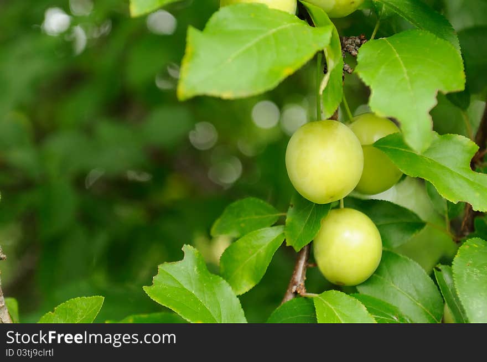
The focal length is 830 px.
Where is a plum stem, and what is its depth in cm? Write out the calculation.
Location: (318, 84)
Endpoints: (318, 120), (319, 51)
Size in pixels = sqrt((319 - 318)^2 + (120 - 51)^2) = 69 px
True size ≈ 2.9 cm
Depth = focal length * true size / size in pixels = 830 * 2.9 / 69 = 34.9 cm
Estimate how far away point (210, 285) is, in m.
0.37
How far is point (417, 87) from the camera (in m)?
0.31
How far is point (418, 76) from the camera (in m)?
0.31
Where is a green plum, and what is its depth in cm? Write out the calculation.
Location: (324, 160)
Endpoints: (323, 120), (325, 202)
Size in pixels = sqrt((325 - 323)^2 + (202 - 120)^2) = 82 px
True size ≈ 3.5 cm
Depth = focal length * true size / size in pixels = 830 * 3.5 / 82 = 35.4 cm
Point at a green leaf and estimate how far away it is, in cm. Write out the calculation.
Location: (246, 52)
Endpoints: (181, 72), (330, 26)
Size in pixels = sqrt((330 - 181)^2 + (72 - 26)^2) = 156 px
True size ≈ 5.7 cm
Depth = focal length * true size / size in pixels = 830 * 5.7 / 156 = 30.3 cm
